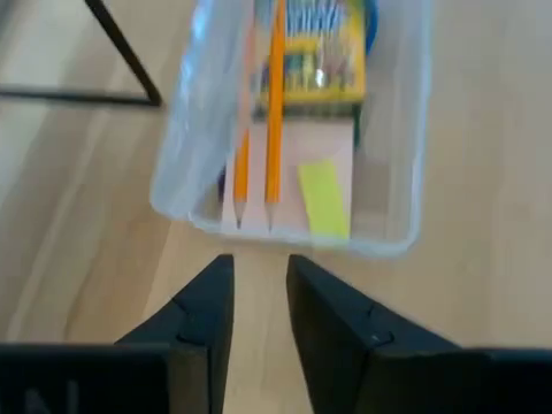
How broad is the tiny yellow block? 2.2 cm
Camera distance of the blue scissors handle? 23.9 cm
Can u tell how long the tiny yellow block is 4.8 cm
How far off is the orange pencil at (x=275, y=104) from the blue scissors handle at (x=370, y=17)? 8.9 cm
